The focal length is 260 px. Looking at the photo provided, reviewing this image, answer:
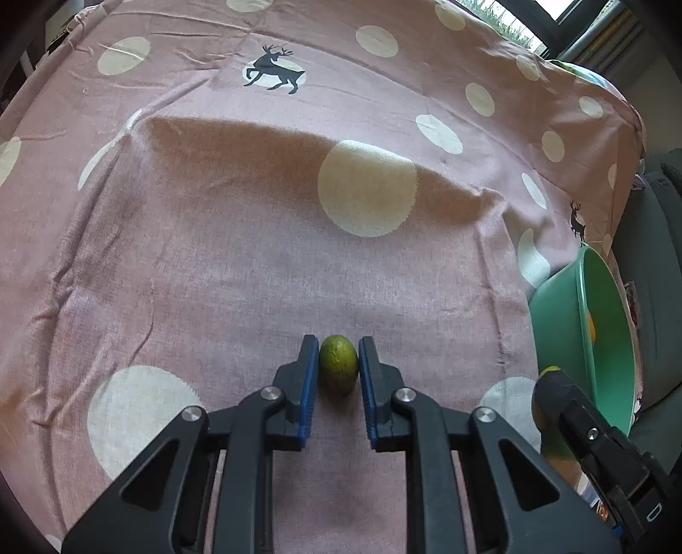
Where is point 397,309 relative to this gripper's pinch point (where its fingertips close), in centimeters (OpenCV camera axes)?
(3.2, -1.8, 1.3)

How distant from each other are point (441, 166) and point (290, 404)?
237mm

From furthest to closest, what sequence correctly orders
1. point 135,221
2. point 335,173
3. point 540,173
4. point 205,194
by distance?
point 540,173, point 335,173, point 205,194, point 135,221

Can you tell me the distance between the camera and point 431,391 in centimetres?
12.6

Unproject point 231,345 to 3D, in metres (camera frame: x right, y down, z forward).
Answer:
(-0.051, 0.031, 0.111)

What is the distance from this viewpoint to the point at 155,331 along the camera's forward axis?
100mm

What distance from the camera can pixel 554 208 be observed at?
1.087 ft

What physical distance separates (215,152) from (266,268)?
0.077 metres

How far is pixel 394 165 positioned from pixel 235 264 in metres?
0.115

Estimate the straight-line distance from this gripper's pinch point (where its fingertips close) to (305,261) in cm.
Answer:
4.9

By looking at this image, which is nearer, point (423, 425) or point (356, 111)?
point (423, 425)

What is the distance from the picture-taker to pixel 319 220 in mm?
151

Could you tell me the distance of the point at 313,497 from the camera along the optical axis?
92mm

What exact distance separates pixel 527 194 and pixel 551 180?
0.172 metres

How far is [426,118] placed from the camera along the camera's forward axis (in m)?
0.257

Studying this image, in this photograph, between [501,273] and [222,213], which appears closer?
[222,213]

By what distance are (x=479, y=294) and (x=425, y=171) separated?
9.0 centimetres

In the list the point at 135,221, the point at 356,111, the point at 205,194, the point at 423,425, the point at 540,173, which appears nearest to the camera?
the point at 423,425

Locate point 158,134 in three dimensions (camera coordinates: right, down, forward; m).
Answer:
(-0.111, -0.088, 0.111)

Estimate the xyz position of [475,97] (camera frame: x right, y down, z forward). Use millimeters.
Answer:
(222, -300, 313)

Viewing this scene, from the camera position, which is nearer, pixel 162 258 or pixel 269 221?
pixel 162 258

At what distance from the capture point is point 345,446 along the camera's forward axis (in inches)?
4.23

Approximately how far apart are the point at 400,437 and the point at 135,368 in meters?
0.115

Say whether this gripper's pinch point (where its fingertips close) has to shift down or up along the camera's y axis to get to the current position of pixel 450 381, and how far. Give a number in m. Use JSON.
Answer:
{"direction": "down", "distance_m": 0.022}

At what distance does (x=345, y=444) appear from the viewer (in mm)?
108

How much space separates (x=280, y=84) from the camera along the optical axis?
19.1cm

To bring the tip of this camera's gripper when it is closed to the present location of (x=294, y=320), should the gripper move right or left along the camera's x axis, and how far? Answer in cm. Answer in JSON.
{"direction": "left", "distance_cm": 2.3}
